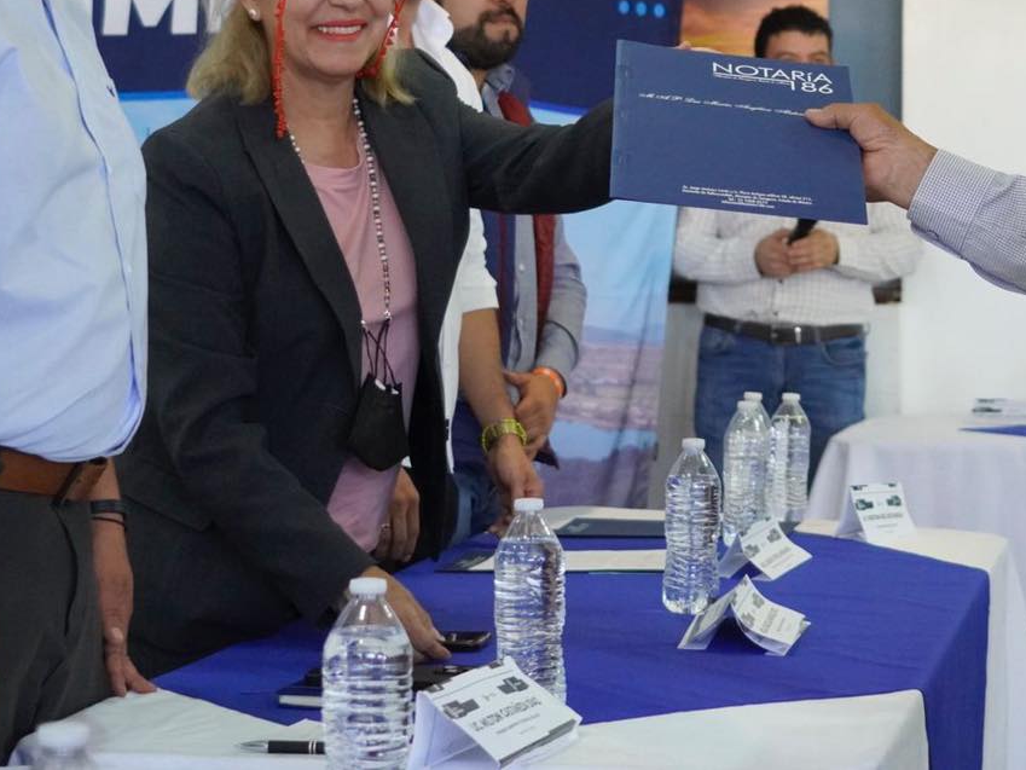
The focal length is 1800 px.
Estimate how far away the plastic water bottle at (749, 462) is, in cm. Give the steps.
Opposite edges: (747, 391), (747, 529)
Physical size across the view ~ 25.7 cm
Size in the image = 529 - 391 = 138 px
Depth = focal length * physical size / size in the image = 1800 * 25.7 / 138 = 335.2 cm
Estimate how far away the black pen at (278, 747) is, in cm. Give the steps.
Opposite edges: (241, 746), (324, 748)
Physical size across the view ~ 7.8 cm
Size in the image = sqrt((324 - 241)**2 + (748 - 746)**2) = 83 px
Depth = focal length * physical size / size in the image = 1800 * 7.8 / 83 = 169.2 cm
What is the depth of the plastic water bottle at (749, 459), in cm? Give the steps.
Opposite edges: (748, 392), (742, 534)
Physical size across the view ~ 25.2 cm
Size in the image = sqrt((748 - 742)**2 + (534 - 392)**2) = 142 px
Depth = focal length * physical size / size in the image = 1800 * 25.2 / 142 = 319.4 cm
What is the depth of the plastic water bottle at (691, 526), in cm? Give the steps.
Opposite edges: (694, 437), (689, 616)
Physical size across the view ~ 24.8 cm
Size in the image = sqrt((694 - 689)**2 + (616 - 437)**2) = 179 px
Depth = focal length * physical size / size in the image = 1800 * 24.8 / 179 = 249.4 cm
